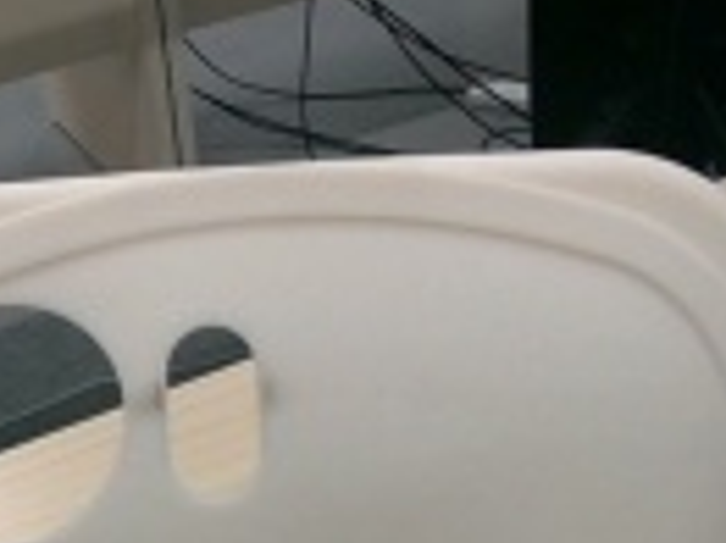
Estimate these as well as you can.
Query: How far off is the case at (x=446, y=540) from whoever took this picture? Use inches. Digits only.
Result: 3.6
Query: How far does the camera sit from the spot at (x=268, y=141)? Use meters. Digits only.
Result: 2.030
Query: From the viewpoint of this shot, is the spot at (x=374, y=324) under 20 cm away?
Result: Yes
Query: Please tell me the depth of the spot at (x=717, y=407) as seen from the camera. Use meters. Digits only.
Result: 0.094
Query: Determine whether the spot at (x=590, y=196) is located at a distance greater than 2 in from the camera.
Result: Yes
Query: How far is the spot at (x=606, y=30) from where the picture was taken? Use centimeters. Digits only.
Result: 144.7
